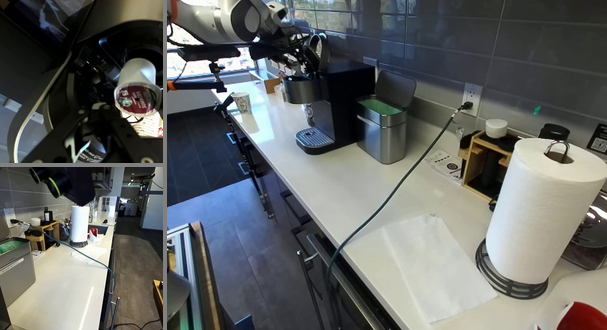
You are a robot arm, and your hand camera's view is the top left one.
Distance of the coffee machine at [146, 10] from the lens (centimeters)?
It's about 15.5 centimeters away.
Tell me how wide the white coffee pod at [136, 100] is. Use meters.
I'd put it at 0.043 meters.
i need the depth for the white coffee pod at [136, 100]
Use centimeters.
I'd estimate 16.2 centimeters.
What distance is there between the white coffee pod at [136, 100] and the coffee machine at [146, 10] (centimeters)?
Close to 8.5 centimeters.
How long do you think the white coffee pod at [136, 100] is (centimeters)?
Approximately 6.0 centimeters.
